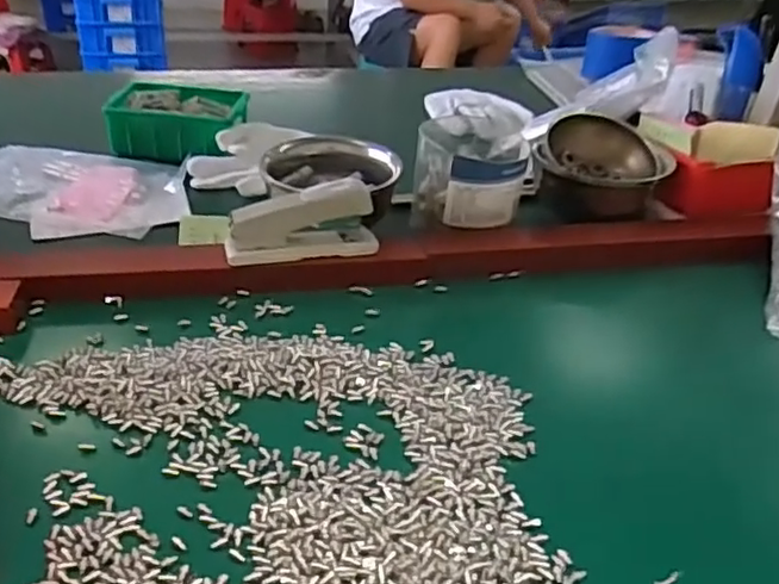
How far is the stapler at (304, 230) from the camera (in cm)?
58.7
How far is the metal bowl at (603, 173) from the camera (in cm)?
70.3
